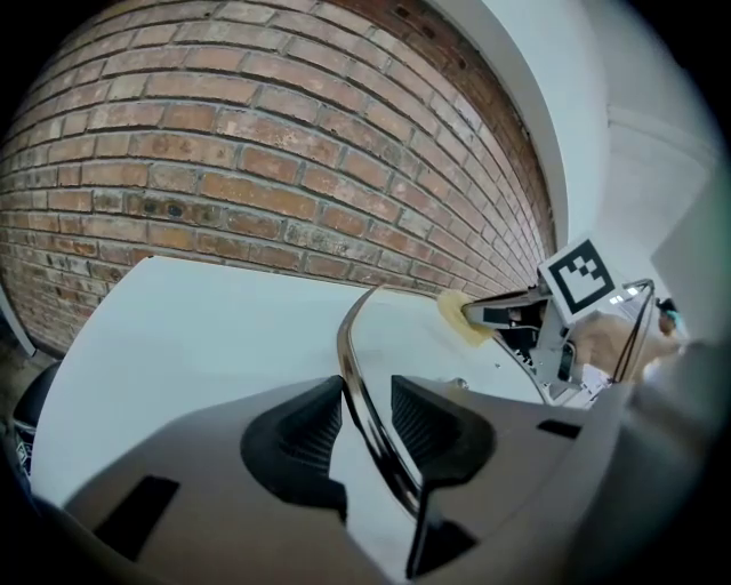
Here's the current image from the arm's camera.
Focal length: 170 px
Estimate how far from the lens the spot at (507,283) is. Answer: 0.947 metres
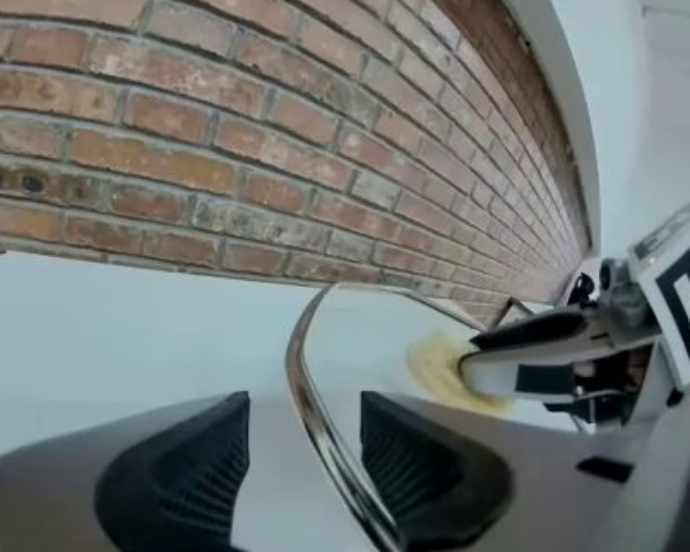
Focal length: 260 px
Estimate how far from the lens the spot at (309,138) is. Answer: 0.370 metres
